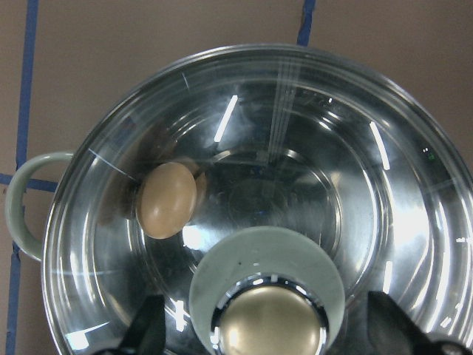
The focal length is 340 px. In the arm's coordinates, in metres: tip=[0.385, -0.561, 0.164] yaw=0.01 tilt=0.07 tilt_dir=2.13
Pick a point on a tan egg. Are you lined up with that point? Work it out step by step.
Tan egg: pixel (168, 190)
Spot straight below the gripper: (263, 301)
Gap right in the image ~ -0.064 m
Gap up in the image ~ 0.046 m
Image right, in the arm's axes = (cos(yaw), sin(yaw)) = (cos(0.01), sin(0.01)) = (1.000, 0.010)
Image up, in the arm's axes = (-sin(yaw), cos(yaw)) = (-0.010, 1.000)
Move = gap right * image right + gap up * image up = -0.064 * (1.000, 0.010) + 0.046 * (-0.010, 1.000) = (-0.064, 0.045) m
New position = tip + move = (0.385, -0.561) + (-0.064, 0.045) = (0.321, -0.516) m
Distance to move = sqrt((-0.064)**2 + 0.045**2) = 0.078 m
Lined up (within 0.02 m)? 0.078 >= 0.02, so no
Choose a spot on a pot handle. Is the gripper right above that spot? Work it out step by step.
Pot handle: pixel (22, 236)
Spot straight below the gripper: (263, 301)
Gap right in the image ~ -0.144 m
Gap up in the image ~ 0.023 m
Image right, in the arm's axes = (cos(yaw), sin(yaw)) = (cos(0.01), sin(0.01)) = (1.000, 0.010)
Image up, in the arm's axes = (-sin(yaw), cos(yaw)) = (-0.010, 1.000)
Move = gap right * image right + gap up * image up = -0.144 * (1.000, 0.010) + 0.023 * (-0.010, 1.000) = (-0.144, 0.022) m
New position = tip + move = (0.385, -0.561) + (-0.144, 0.022) = (0.241, -0.539) m
Distance to move = sqrt((-0.144)**2 + 0.022**2) = 0.146 m
Lined up (within 0.02 m)? 0.146 >= 0.02, so no
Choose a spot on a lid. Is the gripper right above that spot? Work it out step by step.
Lid: pixel (296, 140)
Spot straight below the gripper: (263, 301)
Gap right in the image ~ 0.033 m
Gap up in the image ~ 0.080 m
Image right, in the arm's axes = (cos(yaw), sin(yaw)) = (cos(0.01), sin(0.01)) = (1.000, 0.010)
Image up, in the arm's axes = (-sin(yaw), cos(yaw)) = (-0.010, 1.000)
Move = gap right * image right + gap up * image up = 0.033 * (1.000, 0.010) + 0.080 * (-0.010, 1.000) = (0.032, 0.080) m
New position = tip + move = (0.385, -0.561) + (0.032, 0.080) = (0.417, -0.481) m
Distance to move = sqrt(0.032**2 + 0.080**2) = 0.086 m
Lined up (within 0.02 m)? 0.086 >= 0.02, so no
